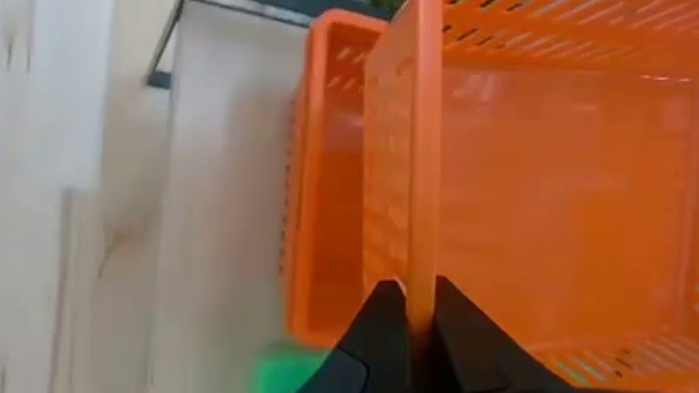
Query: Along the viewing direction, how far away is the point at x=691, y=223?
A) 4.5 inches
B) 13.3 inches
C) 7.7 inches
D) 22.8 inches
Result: C
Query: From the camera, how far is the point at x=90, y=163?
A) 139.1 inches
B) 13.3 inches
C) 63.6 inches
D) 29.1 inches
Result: B
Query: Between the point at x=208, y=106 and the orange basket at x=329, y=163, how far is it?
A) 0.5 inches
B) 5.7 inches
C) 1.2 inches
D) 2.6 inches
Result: D
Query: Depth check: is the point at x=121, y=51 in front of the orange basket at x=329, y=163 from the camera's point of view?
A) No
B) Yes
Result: A
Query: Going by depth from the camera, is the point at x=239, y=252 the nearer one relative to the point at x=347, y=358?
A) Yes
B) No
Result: B
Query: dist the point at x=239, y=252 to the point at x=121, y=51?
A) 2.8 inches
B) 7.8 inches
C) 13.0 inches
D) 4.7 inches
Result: B
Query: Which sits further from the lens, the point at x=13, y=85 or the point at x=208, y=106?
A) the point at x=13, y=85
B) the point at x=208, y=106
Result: A
